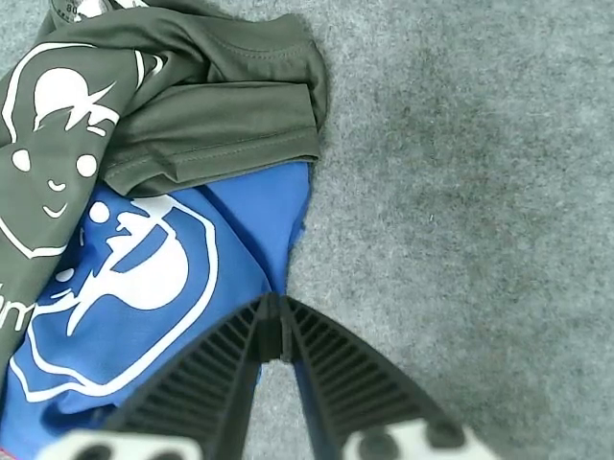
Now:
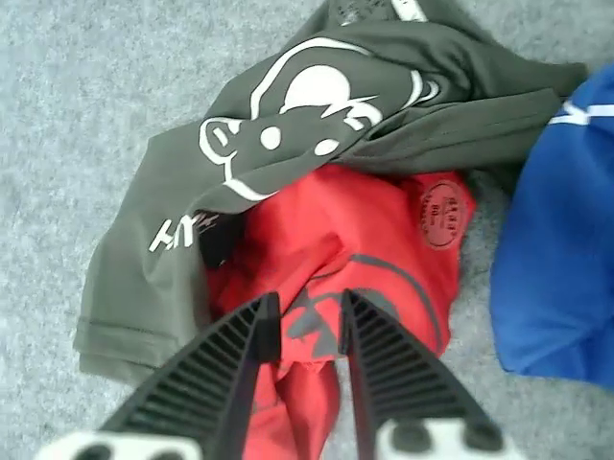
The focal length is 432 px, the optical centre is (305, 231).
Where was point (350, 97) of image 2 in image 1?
[89, 93]
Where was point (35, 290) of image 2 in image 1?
out of view
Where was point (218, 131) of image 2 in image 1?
out of view
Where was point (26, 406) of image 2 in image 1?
out of view
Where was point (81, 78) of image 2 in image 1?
out of view
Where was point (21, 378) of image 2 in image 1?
out of view
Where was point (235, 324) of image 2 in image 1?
on the gripper
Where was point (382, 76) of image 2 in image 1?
[109, 66]
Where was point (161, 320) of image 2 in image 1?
out of view
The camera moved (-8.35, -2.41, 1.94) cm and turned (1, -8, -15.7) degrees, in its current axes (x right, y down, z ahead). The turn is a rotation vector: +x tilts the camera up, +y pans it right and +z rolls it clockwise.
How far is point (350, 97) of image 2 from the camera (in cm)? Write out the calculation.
In image 1: (89, 93)
Lens distortion: small
With the camera's turn undone = (89, 93) rotated by (-1, 8, 15.7) degrees = (201, 66)
Shift in x = 201 − 350 = -149 px
Pixels from centre = 201 − 305 = -104 px
Depth = (focal length × move right − pixels from centre × move ahead) / shift = (432 × (-8.35) − (-104) × 1.94) / (-149) = (-3607.2 − (-201.76)) / (-149) = -3405.44 / (-149) = 22.9 cm
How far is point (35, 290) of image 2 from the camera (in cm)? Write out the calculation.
In image 1: out of view, so can't triangulate
Depth by eye ≈ 30.3 cm
